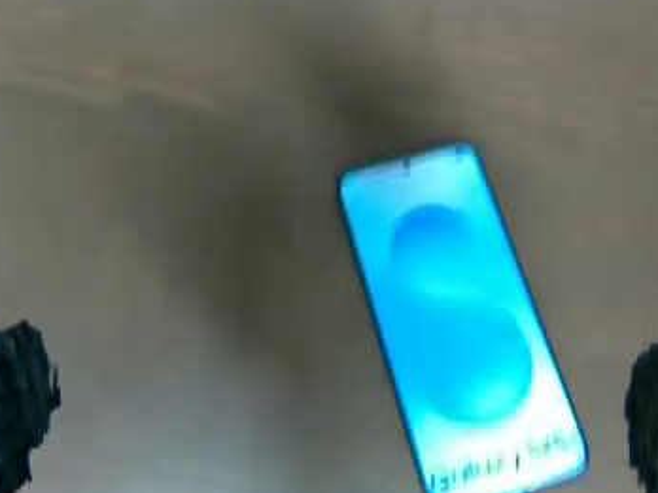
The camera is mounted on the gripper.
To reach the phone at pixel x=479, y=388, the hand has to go right.
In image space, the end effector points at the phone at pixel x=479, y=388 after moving down.
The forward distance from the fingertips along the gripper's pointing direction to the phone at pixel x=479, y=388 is 130 mm.
